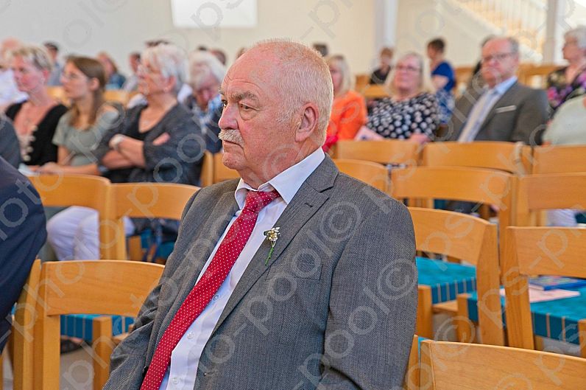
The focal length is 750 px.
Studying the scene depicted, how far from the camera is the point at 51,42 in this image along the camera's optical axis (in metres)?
10.2

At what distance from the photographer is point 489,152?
3.23m

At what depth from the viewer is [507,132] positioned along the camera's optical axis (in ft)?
13.4

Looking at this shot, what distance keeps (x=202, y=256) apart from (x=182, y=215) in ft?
0.60

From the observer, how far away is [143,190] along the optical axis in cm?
251

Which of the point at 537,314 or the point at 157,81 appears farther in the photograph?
the point at 157,81

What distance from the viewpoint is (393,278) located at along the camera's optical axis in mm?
1337

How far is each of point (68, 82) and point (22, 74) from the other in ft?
0.95

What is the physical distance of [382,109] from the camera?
4602 mm

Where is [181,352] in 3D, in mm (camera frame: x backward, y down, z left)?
(-1475, 308, 219)

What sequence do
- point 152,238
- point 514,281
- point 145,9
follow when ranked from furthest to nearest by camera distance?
point 145,9 → point 152,238 → point 514,281

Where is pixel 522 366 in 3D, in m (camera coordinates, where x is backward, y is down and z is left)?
(-1.11, 0.25, -0.34)

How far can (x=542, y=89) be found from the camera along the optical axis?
4078 millimetres

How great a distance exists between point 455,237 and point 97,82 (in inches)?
102

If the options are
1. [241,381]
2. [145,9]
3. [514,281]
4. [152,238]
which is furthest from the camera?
[145,9]

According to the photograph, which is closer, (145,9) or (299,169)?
(299,169)

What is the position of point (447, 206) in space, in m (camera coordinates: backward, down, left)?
(-3.64, 0.05, -0.75)

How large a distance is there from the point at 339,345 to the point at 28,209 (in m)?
1.01

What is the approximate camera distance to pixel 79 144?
3.79m

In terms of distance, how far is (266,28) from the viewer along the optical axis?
11.9m

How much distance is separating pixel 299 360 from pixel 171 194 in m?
1.23

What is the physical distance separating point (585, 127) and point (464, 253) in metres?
1.83

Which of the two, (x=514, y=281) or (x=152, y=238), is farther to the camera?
(x=152, y=238)
